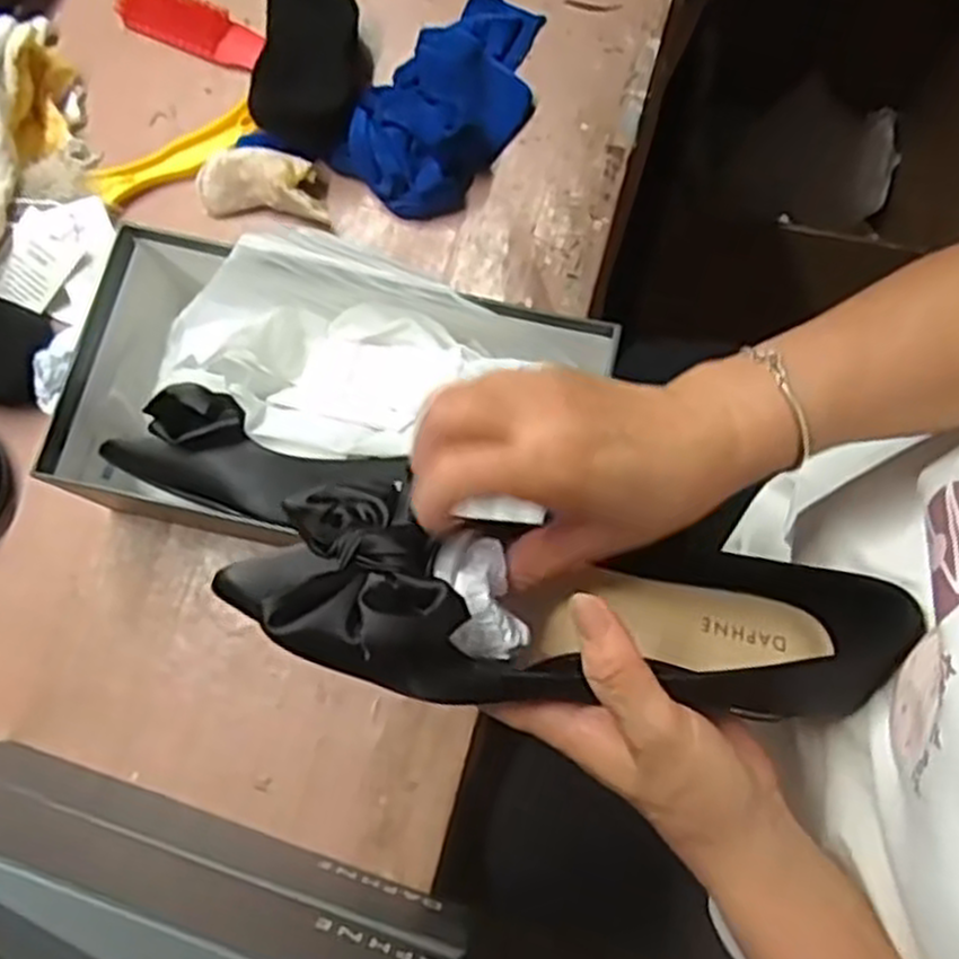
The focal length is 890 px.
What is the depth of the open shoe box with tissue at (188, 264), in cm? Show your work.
Opposite edges: (108, 260), (613, 364)
Actual size parallel to the image plane: about 30.7 cm
Apparent size = sqrt((613 - 108)^2 + (364 - 260)^2) = 516 px
Depth = focal length * actual size / apparent size = 890 * 30.7 / 516 = 53.0 cm
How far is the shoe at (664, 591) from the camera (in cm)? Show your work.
Opposite edges: (213, 591), (922, 609)
Actual size parallel to the image plane: about 28.1 cm
Apparent size = sqrt((922 - 213)^2 + (609 - 591)^2) = 709 px
Depth = focal length * actual size / apparent size = 890 * 28.1 / 709 = 35.3 cm
